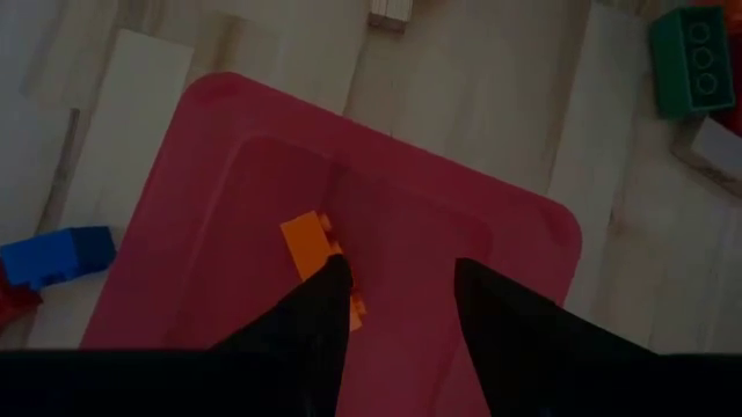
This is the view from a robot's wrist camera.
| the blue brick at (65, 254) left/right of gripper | Left. |
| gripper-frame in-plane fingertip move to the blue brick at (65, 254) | 15.8 cm left, 2.5 cm down. |
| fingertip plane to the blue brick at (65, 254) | 6.3 cm. |
